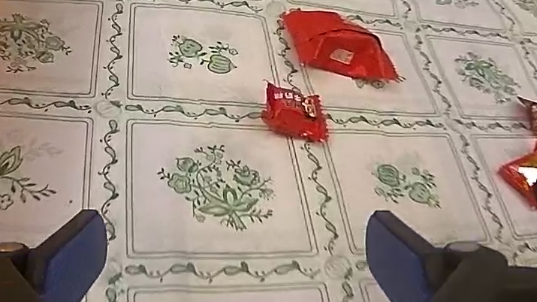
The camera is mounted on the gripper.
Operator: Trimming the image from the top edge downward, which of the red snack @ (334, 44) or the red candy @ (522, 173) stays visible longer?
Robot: the red candy
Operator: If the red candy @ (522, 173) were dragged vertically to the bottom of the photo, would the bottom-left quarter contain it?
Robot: no
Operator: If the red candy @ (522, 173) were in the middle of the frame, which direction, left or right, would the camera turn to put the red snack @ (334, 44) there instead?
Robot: left
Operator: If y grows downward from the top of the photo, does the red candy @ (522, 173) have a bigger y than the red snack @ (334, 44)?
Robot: yes
